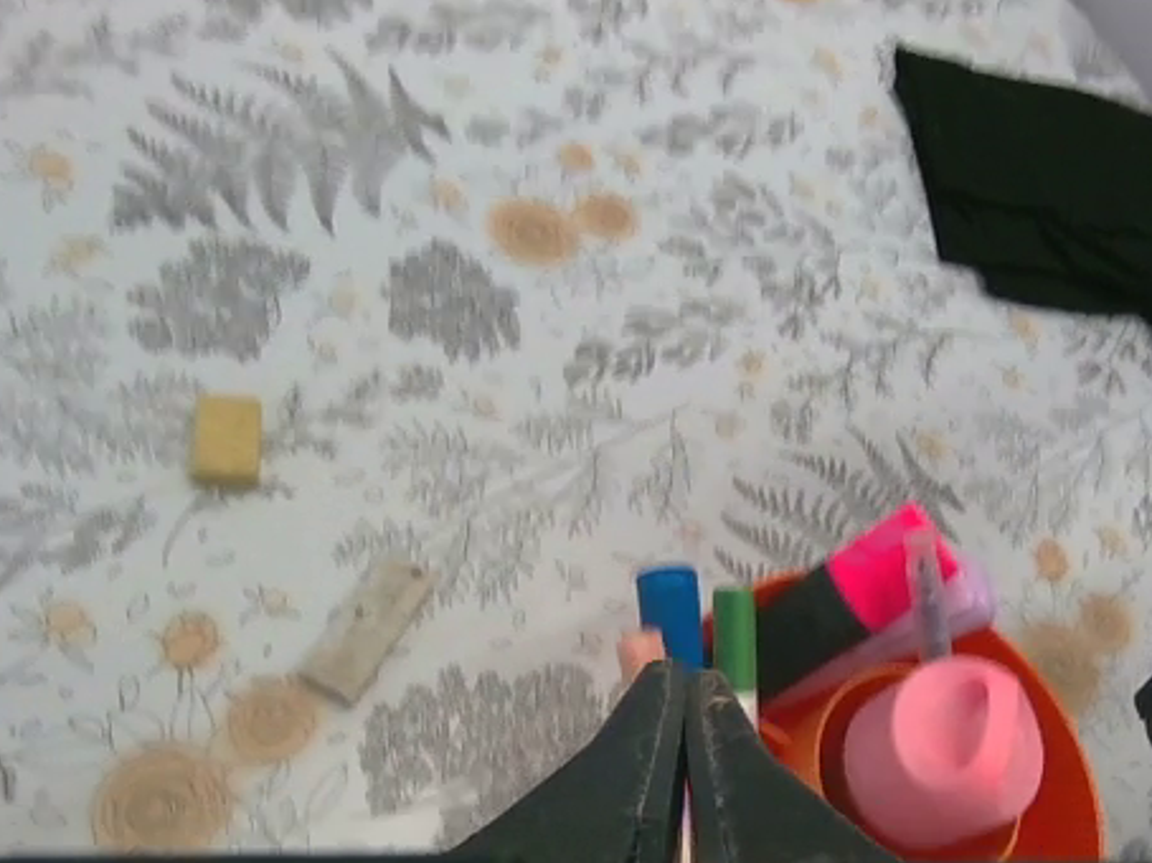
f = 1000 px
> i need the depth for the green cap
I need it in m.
Approx. 0.282m
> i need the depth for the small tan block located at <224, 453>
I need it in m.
Approx. 0.351m
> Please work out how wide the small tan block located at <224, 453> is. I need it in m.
Approx. 0.022m
